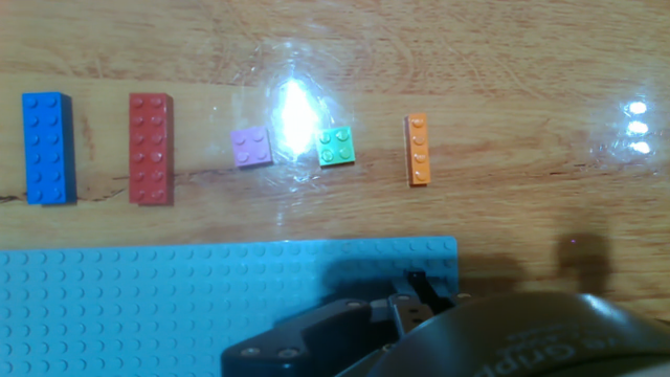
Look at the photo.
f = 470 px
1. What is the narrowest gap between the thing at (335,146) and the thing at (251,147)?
approximately 2.0 cm
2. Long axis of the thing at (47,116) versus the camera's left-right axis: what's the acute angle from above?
approximately 87°
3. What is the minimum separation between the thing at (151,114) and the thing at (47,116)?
approximately 2.5 cm
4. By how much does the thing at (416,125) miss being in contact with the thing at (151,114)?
approximately 10.5 cm
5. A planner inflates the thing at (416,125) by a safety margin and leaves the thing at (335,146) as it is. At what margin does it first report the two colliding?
approximately 2.5 cm
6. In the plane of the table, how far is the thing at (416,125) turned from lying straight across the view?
approximately 87°
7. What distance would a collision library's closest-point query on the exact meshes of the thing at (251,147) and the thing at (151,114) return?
approximately 2.6 cm
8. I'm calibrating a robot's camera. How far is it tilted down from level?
approximately 88°
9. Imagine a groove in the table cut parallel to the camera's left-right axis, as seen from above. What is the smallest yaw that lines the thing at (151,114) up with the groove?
approximately 90°
